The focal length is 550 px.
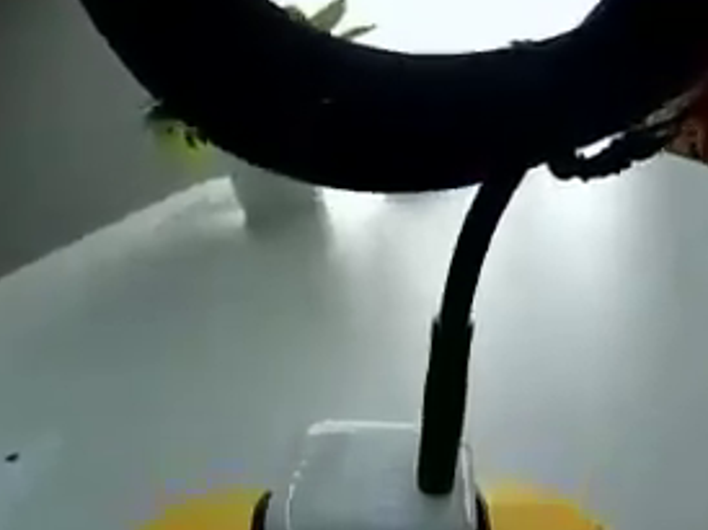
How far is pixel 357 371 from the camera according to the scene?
0.292 metres

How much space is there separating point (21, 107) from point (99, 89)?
0.460 m

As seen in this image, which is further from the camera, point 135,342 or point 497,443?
point 135,342

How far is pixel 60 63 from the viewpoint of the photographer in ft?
6.809

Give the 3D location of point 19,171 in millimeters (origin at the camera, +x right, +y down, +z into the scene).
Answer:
(-1605, -427, 2238)

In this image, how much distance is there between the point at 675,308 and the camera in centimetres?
27.0

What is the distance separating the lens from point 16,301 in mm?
625

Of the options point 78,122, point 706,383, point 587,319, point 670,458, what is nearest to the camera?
point 670,458

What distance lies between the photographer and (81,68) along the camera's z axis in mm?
2077

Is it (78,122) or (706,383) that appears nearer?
(706,383)

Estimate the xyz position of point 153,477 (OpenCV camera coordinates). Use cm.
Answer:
(-9.1, 9.7, 22.4)

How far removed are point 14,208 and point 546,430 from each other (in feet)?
8.986

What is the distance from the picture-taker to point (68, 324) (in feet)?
1.574

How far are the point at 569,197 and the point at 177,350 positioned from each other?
0.417m

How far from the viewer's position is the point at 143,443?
0.827 ft

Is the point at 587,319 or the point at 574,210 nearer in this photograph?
the point at 587,319

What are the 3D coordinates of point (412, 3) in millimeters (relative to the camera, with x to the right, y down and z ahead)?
(221, -986, 1896)

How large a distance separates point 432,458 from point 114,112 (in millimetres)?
2381

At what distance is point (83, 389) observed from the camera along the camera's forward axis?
32.6 cm

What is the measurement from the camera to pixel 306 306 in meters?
0.408

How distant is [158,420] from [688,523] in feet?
0.827

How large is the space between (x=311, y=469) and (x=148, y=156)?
2.295 m

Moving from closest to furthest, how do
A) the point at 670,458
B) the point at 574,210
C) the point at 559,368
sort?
the point at 670,458 < the point at 559,368 < the point at 574,210
